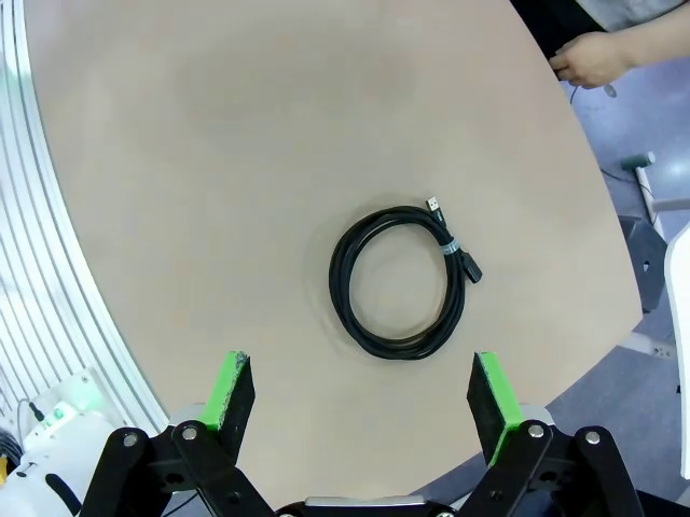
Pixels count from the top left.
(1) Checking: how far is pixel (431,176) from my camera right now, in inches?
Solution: 15.5 inches
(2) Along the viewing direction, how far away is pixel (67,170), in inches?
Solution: 13.2 inches
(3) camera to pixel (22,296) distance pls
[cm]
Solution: 33.2 centimeters
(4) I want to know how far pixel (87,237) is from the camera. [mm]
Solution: 343 millimeters
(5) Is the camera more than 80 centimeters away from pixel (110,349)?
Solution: no
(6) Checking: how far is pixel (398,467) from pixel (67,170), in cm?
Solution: 49.7 centimeters
